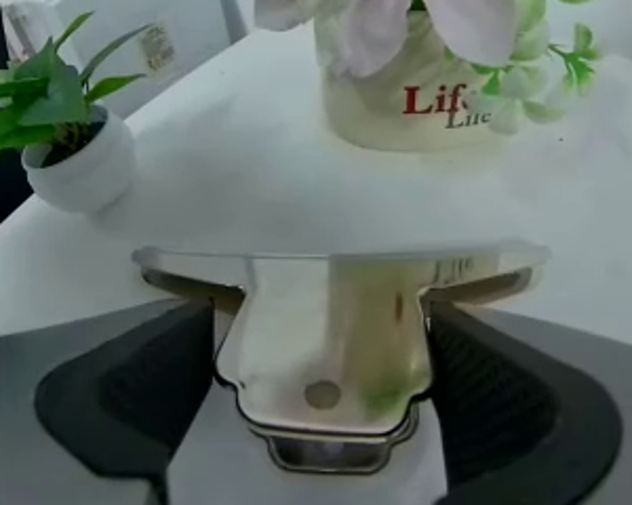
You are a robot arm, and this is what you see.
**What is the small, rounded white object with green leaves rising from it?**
It is a small potted plant.

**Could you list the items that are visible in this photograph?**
A green potted plant, a pot with red lettering, pale pink flowers, a shiny metallic object, a white surface and black gripper fingers are visible.

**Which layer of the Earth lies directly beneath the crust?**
The mantle lies directly beneath the Earth's crust.

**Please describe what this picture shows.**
The picture shows a gripper with black fingers at a shiny metallic object on a white surface, with a leafy potted plant and a lettered pot of pale flowers beyond it.

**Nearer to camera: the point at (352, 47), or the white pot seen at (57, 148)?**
The point at (352, 47)

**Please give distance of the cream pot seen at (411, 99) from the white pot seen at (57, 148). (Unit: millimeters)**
180 mm

